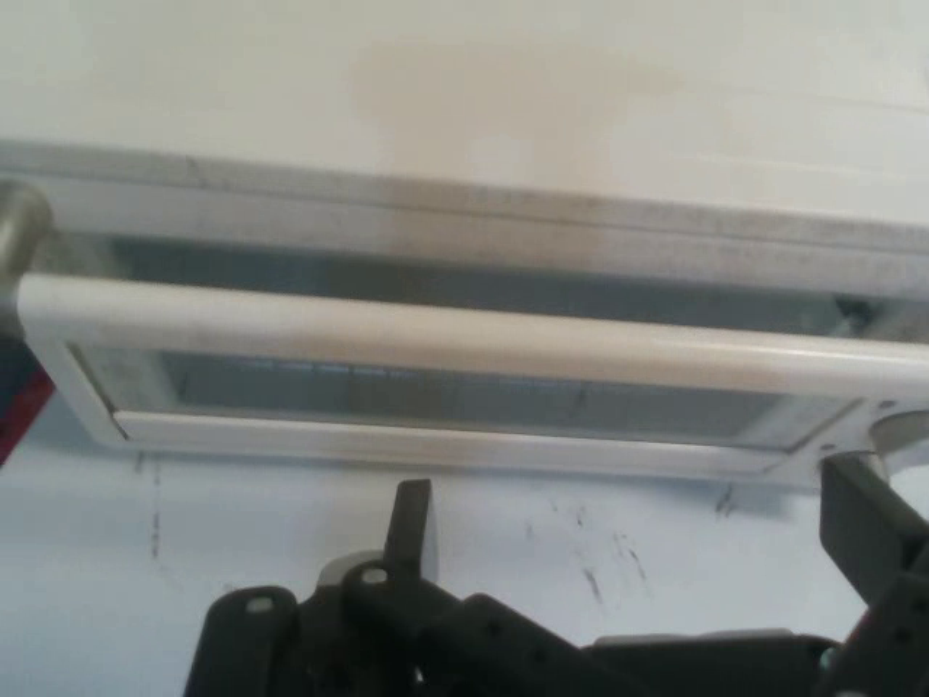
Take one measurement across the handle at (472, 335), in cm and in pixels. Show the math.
True size ≈ 2.1 cm
Opposite edges: (470, 372), (475, 311)
Size in the image = √((475 - 470)² + (372 - 311)²) = 61 px
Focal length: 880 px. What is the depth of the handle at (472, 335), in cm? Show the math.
Depth = focal length × true size / size in the image = 880 × 2.1 / 61 = 30.3 cm
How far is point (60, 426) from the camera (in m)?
0.56
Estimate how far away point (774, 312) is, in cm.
37.2
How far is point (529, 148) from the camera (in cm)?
31.4
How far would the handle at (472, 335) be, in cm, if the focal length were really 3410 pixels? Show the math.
Depth = focal length × true size / size in the image = 3410 × 2.1 / 61 = 117.4 cm
